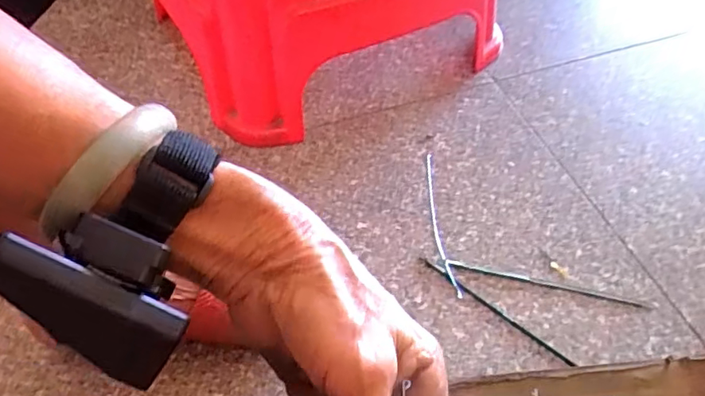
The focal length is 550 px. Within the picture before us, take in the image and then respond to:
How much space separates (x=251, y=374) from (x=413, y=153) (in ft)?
0.885

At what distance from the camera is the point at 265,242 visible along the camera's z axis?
222 millimetres

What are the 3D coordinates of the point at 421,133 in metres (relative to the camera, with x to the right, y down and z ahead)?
(0.073, -0.068, 0.584)

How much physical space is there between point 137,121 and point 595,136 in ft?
1.642

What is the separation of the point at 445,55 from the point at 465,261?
29.3 cm

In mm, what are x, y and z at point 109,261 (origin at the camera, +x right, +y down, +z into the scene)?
(-85, 22, 192)

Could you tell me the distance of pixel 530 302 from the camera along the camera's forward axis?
457 mm

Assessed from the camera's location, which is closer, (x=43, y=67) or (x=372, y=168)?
(x=43, y=67)

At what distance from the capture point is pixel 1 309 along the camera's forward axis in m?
0.468

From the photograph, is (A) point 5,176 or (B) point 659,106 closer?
(A) point 5,176

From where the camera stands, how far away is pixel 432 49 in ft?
2.213

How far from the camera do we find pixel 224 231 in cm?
22.3

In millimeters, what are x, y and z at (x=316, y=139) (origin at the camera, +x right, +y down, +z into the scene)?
(-38, -62, 587)

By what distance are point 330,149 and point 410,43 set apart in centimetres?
20.8

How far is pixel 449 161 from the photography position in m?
0.562

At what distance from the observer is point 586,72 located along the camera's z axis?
0.659 meters

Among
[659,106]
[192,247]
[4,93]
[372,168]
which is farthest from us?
[659,106]

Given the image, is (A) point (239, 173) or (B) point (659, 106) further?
(B) point (659, 106)

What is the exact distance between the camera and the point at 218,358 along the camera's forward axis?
432 millimetres

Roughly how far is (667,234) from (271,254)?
1.389 ft

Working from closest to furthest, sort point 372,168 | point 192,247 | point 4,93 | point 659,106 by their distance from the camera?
point 4,93
point 192,247
point 372,168
point 659,106

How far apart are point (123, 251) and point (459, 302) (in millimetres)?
318

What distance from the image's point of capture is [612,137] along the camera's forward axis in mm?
580
